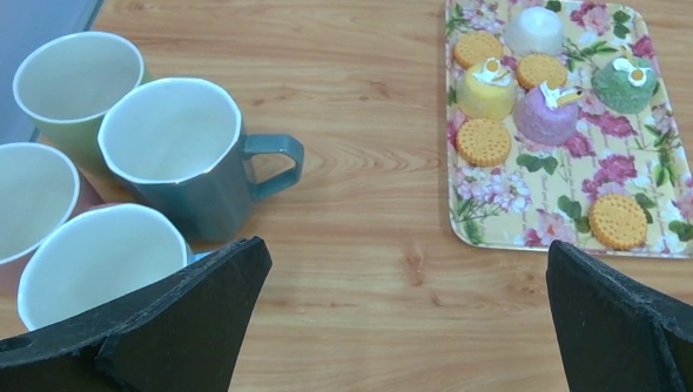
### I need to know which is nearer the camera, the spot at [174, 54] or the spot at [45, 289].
the spot at [45, 289]

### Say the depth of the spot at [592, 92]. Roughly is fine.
47 cm

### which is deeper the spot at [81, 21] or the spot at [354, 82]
the spot at [81, 21]

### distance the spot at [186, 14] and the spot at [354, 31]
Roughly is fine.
17 cm

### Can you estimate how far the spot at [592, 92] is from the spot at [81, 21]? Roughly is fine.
53 cm

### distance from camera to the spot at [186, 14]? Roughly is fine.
53 cm

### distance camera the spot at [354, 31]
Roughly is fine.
52 cm

